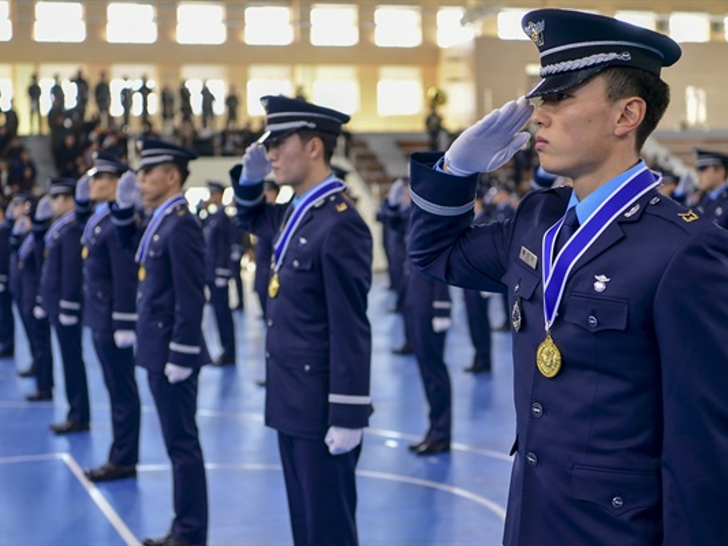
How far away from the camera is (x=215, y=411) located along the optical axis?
26.4 ft

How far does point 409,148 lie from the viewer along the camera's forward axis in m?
26.1

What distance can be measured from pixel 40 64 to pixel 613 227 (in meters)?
27.4

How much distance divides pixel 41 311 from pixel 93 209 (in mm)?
1626

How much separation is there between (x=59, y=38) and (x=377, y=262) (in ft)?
35.1

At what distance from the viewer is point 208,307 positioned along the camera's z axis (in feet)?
54.1

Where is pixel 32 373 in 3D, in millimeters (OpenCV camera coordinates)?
(-3017, 912, 9970)

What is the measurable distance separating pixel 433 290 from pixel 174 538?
2.99m

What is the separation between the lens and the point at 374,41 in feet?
97.8

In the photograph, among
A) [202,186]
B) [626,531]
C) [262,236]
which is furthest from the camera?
[202,186]

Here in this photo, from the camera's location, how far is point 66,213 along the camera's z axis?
26.6ft

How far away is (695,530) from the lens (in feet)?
5.81

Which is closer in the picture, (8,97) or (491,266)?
(491,266)

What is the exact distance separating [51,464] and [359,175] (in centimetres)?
1775

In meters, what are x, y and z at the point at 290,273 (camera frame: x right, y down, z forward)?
(-0.25, 0.00, 3.70)

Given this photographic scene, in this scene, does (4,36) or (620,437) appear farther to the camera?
(4,36)

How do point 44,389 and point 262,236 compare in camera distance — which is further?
point 44,389

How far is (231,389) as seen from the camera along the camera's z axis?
9.06 meters

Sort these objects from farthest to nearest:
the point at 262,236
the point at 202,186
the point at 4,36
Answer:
the point at 4,36 → the point at 202,186 → the point at 262,236

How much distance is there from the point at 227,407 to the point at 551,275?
6.44 meters

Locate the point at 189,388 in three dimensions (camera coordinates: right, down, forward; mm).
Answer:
(-764, 504, 4784)

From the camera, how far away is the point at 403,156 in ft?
84.3

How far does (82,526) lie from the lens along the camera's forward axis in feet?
17.2
